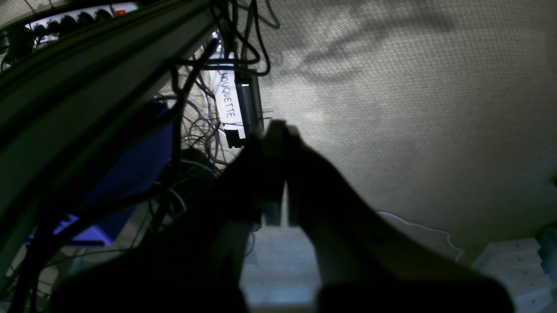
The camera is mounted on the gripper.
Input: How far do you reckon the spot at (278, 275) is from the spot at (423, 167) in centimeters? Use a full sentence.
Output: The Euclidean distance from the spot at (278, 275) to the spot at (423, 167) measures 87.2 cm.
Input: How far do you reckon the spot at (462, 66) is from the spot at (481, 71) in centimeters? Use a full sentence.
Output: The Euclidean distance from the spot at (462, 66) to the spot at (481, 71) measures 5.7 cm.
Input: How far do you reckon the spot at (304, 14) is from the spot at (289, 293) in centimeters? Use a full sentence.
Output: The Euclidean distance from the spot at (304, 14) to the spot at (289, 293) measures 138.5 cm.
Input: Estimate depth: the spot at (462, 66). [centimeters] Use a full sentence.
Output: The spot at (462, 66) has a depth from the camera of 62.3 cm.
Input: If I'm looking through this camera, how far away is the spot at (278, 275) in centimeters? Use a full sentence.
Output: The distance from the camera to the spot at (278, 275) is 124.0 cm.
